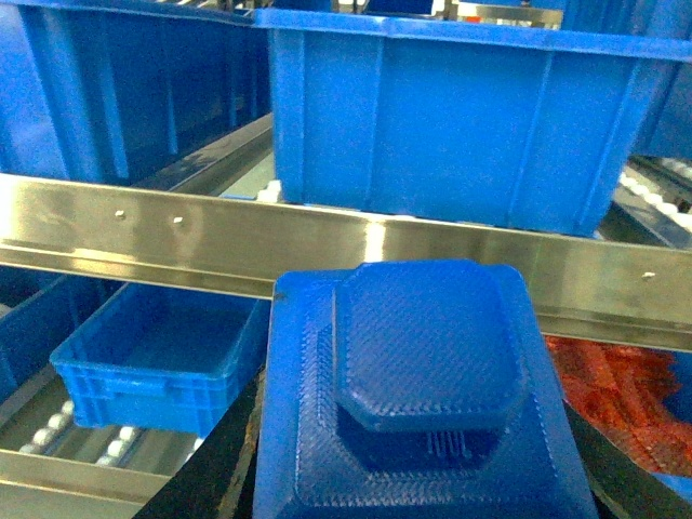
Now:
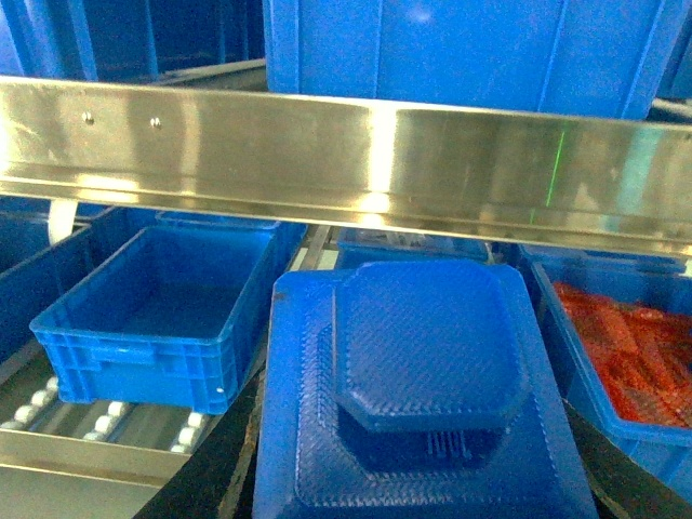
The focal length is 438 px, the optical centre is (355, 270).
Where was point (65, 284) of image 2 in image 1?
[78, 310]
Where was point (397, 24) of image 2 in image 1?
[388, 141]
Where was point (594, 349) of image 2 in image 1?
[574, 385]
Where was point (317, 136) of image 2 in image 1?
[317, 238]
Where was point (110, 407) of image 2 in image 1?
[122, 431]
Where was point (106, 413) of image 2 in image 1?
[118, 438]
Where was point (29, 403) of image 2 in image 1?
[46, 426]
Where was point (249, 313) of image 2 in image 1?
[252, 344]
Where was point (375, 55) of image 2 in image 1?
[369, 165]
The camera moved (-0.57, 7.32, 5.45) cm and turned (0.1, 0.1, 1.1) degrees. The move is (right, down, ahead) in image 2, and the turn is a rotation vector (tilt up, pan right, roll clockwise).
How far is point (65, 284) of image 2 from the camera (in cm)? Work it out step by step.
In image 1: (78, 310)
Lens distortion: small
Corrected for the turn = (78, 310) rotated by (-0.1, -0.1, -1.1) degrees = (78, 316)
Disparity in y = 316 − 284 = 32 px
Pixels from centre = 316 − 270 = 46 px
Depth = (focal length × move down − pixels from centre × move ahead) / disparity = (438 × 7.32 − 46 × 5.45) / 32 = (3206.16 − 250.7) / 32 = 2955.46 / 32 = 92.4 cm
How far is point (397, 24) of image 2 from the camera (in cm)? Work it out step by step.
In image 1: (388, 141)
Lens distortion: small
Corrected for the turn = (388, 141) rotated by (-0.1, -0.1, -1.1) degrees = (385, 141)
Disparity in y = 141 − 24 = 117 px
Pixels from centre = 141 − 270 = -129 px
Depth = (focal length × move down − pixels from centre × move ahead) / disparity = (438 × 7.32 − (-129) × 5.45) / 117 = (3206.16 − (-703.05)) / 117 = 3909.21 / 117 = 33.4 cm
